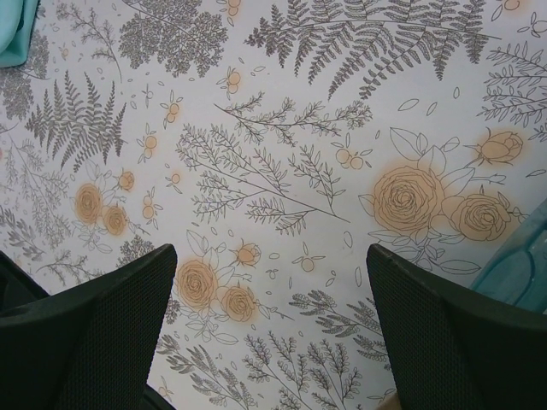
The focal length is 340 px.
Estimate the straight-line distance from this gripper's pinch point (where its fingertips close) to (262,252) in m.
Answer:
0.10

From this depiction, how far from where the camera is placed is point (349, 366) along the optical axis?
21.9cm

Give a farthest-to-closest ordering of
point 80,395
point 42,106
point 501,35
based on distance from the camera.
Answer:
point 42,106 > point 501,35 > point 80,395

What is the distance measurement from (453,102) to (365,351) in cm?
16.1

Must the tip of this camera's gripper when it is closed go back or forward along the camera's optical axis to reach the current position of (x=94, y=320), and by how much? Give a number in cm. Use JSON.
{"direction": "back", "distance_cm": 6.7}

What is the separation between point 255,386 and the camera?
0.816 feet

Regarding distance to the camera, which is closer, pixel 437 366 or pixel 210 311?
pixel 437 366

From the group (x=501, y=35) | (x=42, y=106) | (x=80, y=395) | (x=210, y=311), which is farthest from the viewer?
(x=42, y=106)

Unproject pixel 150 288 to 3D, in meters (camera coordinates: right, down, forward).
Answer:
(-0.043, 0.028, 0.118)

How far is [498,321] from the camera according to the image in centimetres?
6.6

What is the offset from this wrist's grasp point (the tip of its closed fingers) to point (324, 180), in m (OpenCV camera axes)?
(0.035, -0.038, 0.076)

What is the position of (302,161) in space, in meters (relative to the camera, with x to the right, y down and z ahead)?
(0.019, -0.032, 0.232)

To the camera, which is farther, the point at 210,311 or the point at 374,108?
the point at 210,311

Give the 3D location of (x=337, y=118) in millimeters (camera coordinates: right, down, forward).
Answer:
(42, -60, 221)

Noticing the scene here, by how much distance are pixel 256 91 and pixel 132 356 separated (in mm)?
197

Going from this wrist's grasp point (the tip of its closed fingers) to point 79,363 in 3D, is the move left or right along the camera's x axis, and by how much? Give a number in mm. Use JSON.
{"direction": "left", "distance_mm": 43}

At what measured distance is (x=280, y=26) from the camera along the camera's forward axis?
0.24 meters

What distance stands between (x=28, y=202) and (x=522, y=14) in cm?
46.0

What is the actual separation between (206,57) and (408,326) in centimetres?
24.5

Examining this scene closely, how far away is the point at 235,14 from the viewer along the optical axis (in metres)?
0.25

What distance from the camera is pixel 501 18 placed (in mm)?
182

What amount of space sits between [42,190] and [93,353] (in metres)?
0.35

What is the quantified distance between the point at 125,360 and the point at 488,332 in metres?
0.10

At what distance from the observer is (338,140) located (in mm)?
221

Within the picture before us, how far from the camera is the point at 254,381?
249mm

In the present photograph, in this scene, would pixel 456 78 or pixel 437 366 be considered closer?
pixel 437 366

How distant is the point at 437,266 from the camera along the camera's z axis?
196 millimetres
